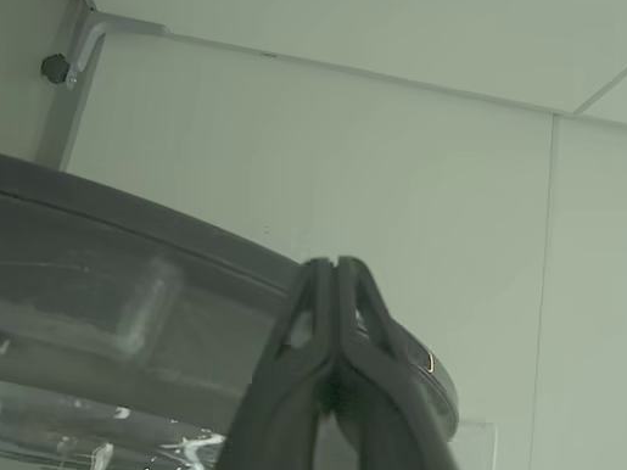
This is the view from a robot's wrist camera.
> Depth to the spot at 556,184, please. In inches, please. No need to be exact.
49 in
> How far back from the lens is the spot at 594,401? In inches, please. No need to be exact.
47 in
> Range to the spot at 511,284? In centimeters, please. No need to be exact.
122 cm
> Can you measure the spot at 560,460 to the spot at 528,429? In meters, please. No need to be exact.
0.08 m
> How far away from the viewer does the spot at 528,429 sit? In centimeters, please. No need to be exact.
118 cm
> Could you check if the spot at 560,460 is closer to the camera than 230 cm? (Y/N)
Y
